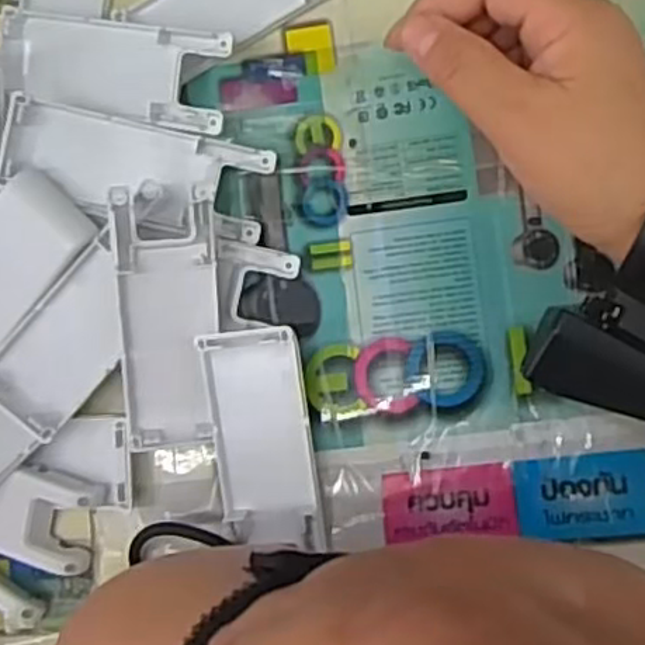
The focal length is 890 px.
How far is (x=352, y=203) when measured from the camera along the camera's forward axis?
0.365m

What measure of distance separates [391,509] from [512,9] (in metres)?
0.193

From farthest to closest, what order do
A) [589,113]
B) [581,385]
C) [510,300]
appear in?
1. [510,300]
2. [581,385]
3. [589,113]

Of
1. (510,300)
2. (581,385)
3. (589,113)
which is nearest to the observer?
(589,113)

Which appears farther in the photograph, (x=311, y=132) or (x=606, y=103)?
(x=311, y=132)

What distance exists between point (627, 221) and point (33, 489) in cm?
25.2

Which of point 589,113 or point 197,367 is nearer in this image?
point 589,113

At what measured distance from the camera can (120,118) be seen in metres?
0.361

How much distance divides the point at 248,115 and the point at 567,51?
141mm

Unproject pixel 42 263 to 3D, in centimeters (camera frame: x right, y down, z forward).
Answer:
(-10.9, -2.3, 34.8)

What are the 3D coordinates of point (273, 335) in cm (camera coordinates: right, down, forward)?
(-1.9, 0.5, 34.1)

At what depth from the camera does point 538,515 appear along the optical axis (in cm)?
34.5

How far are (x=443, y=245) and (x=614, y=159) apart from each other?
0.304 ft

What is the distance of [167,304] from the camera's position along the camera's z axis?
1.138 feet

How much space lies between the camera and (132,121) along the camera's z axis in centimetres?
36.3

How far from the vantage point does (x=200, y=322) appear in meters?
0.350

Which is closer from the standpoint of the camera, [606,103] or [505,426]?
[606,103]

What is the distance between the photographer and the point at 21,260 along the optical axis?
0.351 meters

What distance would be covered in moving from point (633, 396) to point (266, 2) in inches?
8.36

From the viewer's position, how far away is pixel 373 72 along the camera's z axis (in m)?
0.366

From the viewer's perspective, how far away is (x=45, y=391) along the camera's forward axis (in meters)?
0.356

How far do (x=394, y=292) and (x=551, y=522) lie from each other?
10.8 cm

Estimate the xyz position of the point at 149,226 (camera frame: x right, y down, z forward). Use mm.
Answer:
(-69, -38, 356)
